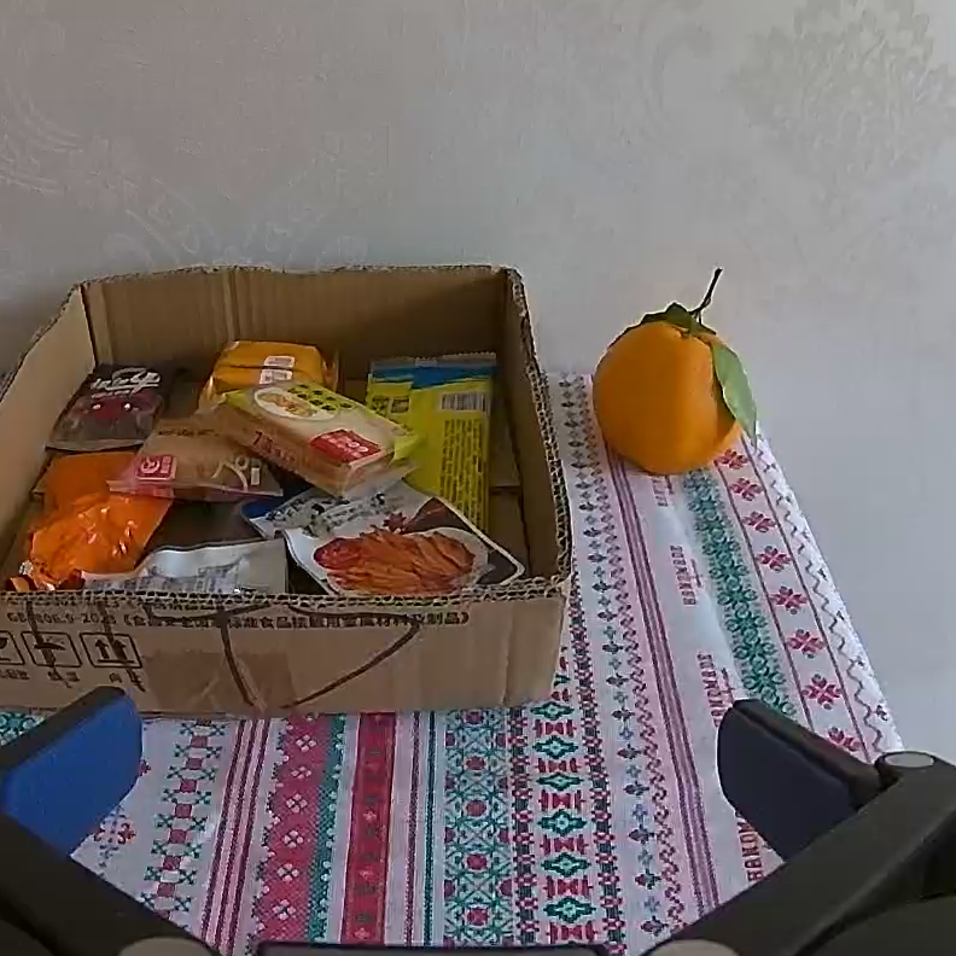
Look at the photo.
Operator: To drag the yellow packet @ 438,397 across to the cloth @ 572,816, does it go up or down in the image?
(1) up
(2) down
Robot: 2
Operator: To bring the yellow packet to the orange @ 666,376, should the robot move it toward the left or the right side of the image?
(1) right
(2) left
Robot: 1
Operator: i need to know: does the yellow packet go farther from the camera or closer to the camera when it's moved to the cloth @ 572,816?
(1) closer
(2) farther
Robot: 1
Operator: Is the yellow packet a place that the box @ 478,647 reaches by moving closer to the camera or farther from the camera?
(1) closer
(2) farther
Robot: 2
